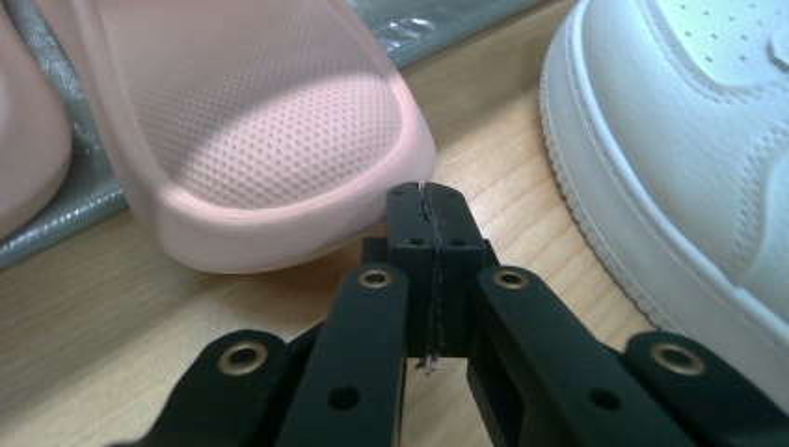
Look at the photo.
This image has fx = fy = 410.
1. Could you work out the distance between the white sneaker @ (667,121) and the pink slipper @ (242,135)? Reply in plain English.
approx 4.7 in
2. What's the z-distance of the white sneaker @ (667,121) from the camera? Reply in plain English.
Roughly 4.6 in.
